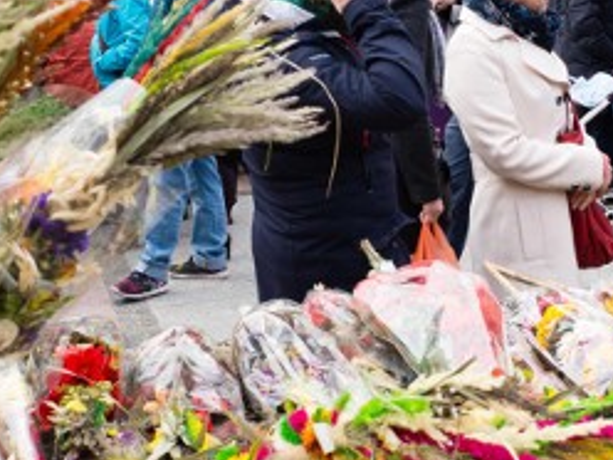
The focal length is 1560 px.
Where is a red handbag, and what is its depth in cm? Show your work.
Location: (589, 218)
Edge pixels: (569, 110), (599, 265)
Size in pixels = √((599 - 569)² + (265 - 110)²) = 158 px
Actual size ≈ 42.0 cm
Depth = focal length · actual size / size in pixels = 1560 · 42.0 / 158 = 414.7 cm
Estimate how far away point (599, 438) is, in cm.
221.2
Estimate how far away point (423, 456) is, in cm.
221.4
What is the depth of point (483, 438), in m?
2.163
